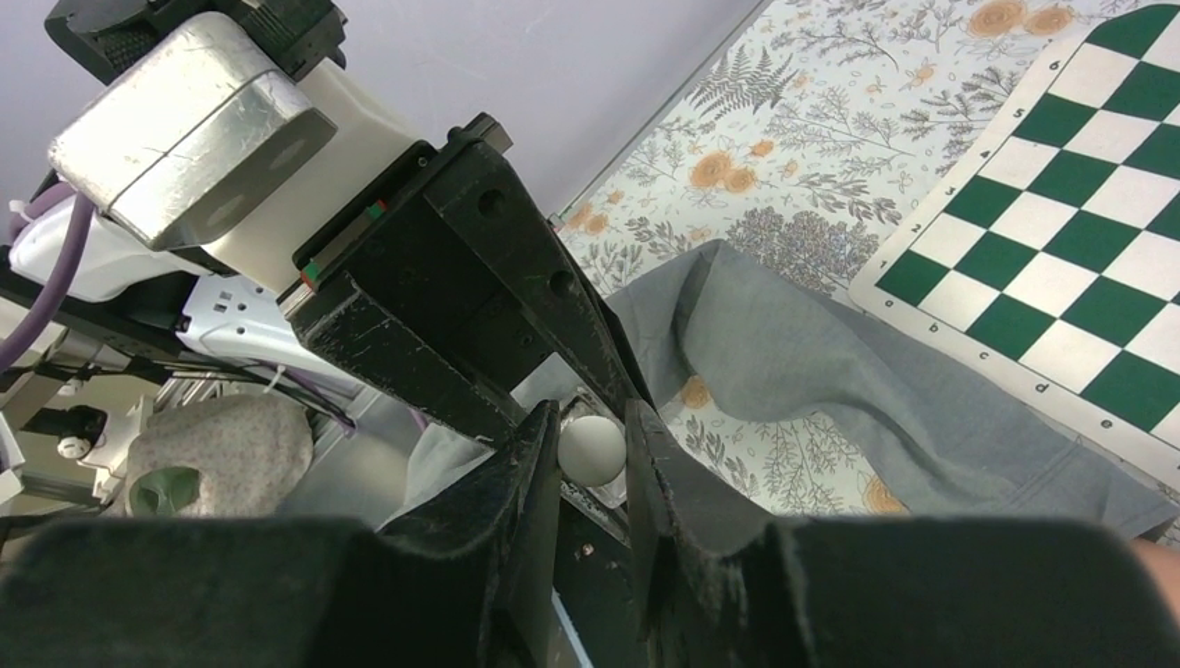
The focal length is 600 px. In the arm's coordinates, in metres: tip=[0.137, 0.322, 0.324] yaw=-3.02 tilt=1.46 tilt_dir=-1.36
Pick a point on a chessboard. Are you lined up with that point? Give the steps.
Chessboard: pixel (1022, 274)
Going straight down, the gripper lands at: (894, 591)
Gap right in the image: about 0.129 m
Gap up in the image: about 0.188 m
Image right, in the arm's axes = (cos(yaw), sin(yaw)) = (cos(-3.02), sin(-3.02)) = (-0.993, -0.121)
Image up, in the arm's axes = (-sin(yaw), cos(yaw)) = (0.121, -0.993)
Move = gap right * image right + gap up * image up = 0.129 * (-0.993, -0.121) + 0.188 * (0.121, -0.993) = (-0.105, -0.202) m
Goal = tip + move = (0.137, 0.322) + (-0.105, -0.202) = (0.032, 0.120) m
Distance to move = sqrt((-0.105)^2 + (-0.202)^2) = 0.228 m
Lined up (within 0.02 m)? 0.228 >= 0.02, so no
